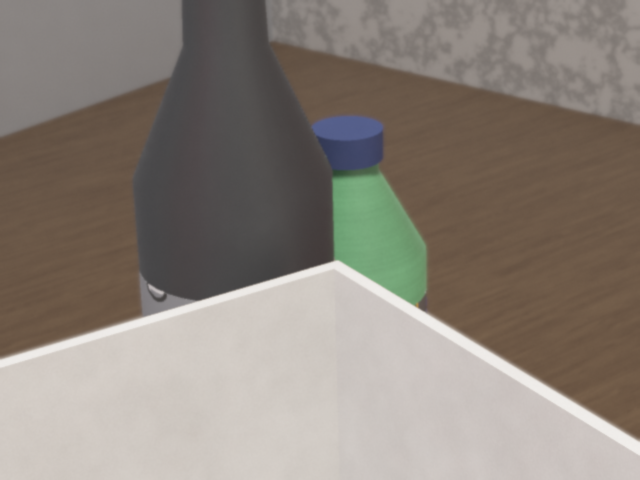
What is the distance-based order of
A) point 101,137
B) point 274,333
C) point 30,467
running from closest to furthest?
point 30,467 → point 274,333 → point 101,137

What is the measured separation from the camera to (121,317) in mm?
2910

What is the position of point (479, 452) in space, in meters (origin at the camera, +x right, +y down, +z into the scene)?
(0.051, 0.069, 0.530)

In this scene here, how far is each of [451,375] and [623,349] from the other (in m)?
2.268

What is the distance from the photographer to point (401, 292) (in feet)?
2.241

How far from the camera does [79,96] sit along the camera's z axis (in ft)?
12.961

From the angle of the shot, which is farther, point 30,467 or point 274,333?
point 274,333

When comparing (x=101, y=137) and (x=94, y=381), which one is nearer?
(x=94, y=381)

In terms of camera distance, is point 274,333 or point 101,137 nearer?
point 274,333

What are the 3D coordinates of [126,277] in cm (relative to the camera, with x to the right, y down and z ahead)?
(-36.1, 7.0, 306.5)

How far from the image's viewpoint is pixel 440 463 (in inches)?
21.71

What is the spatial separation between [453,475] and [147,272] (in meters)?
0.147

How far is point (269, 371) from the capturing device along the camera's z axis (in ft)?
1.902

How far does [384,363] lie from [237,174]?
3.42 inches

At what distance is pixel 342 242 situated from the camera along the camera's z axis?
674 mm

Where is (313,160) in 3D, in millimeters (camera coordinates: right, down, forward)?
(-2, -29, 607)

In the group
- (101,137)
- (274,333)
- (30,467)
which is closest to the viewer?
(30,467)

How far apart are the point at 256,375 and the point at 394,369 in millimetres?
50

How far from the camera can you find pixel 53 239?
3.238 metres

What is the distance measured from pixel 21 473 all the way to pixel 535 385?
17.0 centimetres

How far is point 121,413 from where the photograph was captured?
0.550m

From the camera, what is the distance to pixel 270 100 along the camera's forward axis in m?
0.594

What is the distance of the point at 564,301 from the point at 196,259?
7.792 feet
